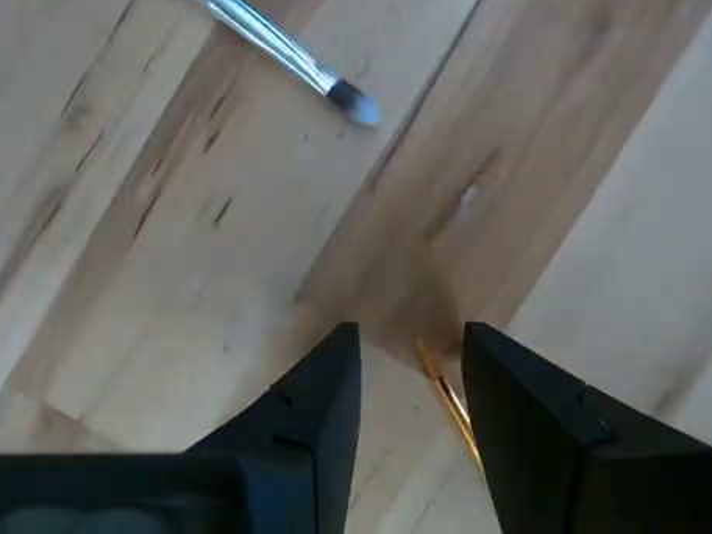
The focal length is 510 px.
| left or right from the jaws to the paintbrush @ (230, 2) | left |
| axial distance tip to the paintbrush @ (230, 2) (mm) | 18 |
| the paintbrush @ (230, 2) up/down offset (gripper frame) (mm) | up: 67 |
